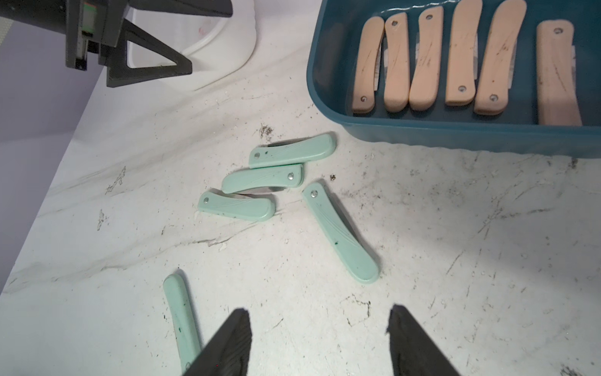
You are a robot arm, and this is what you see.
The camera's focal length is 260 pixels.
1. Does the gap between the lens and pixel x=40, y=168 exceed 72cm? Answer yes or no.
no
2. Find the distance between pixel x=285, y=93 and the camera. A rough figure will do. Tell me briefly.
In this image, the depth of pixel x=285, y=93 is roughly 30cm.
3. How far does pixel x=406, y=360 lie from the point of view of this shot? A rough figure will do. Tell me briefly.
The distance between the lens and pixel x=406, y=360 is 8cm.
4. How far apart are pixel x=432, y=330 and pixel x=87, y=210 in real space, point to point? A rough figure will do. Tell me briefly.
The estimated distance from pixel x=87, y=210 to pixel x=432, y=330 is 47cm.
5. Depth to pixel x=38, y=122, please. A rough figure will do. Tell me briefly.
The z-distance from the camera to pixel x=38, y=122 is 46cm.
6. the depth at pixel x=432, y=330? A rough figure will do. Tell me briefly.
Pixel x=432, y=330 has a depth from the camera of 19cm.
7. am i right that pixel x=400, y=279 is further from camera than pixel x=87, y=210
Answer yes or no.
no
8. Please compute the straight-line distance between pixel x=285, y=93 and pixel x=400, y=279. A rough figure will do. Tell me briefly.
From pixel x=285, y=93 to pixel x=400, y=279 it is 22cm.
